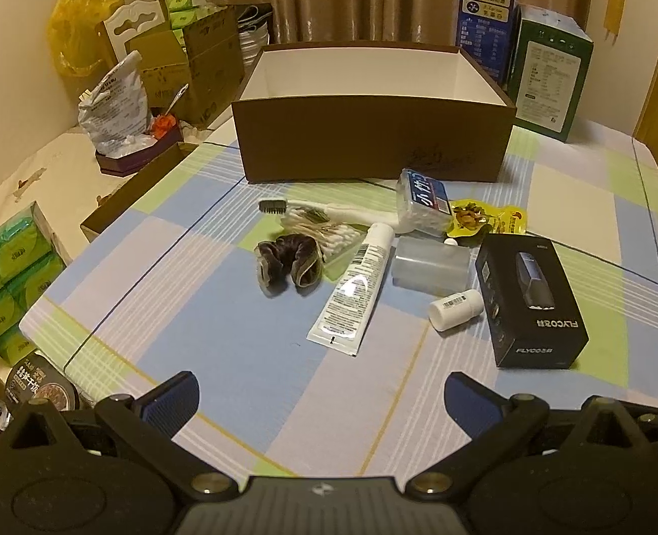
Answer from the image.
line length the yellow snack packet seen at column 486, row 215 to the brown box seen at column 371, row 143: 156 mm.
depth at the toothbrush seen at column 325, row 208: 384 mm.
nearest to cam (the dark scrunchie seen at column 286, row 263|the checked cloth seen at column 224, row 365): The checked cloth.
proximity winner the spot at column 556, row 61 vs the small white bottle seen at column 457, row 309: The small white bottle seen at column 457, row 309.
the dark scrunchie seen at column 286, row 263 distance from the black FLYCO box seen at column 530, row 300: 224 mm.
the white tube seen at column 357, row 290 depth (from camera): 334 mm.
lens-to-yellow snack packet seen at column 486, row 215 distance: 393 mm.
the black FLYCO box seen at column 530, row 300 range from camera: 284 mm.
